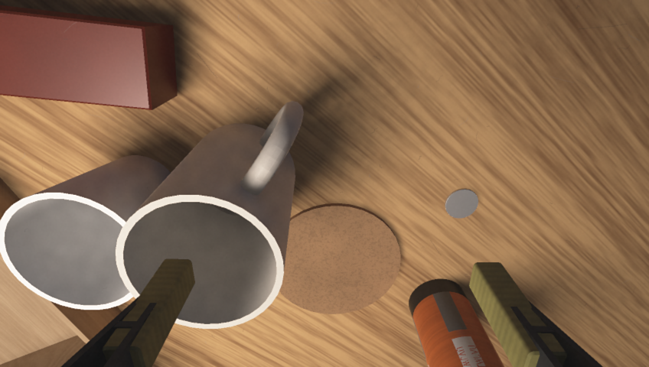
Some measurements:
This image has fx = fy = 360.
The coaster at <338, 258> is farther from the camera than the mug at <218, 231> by 4 cm.
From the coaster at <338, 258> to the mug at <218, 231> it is 9 cm.
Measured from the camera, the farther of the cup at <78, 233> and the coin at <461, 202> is the coin.
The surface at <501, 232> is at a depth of 27 cm.
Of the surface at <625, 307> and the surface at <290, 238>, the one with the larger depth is the surface at <625, 307>.
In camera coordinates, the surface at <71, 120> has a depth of 23 cm.
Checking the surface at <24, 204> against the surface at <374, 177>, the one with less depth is the surface at <24, 204>.
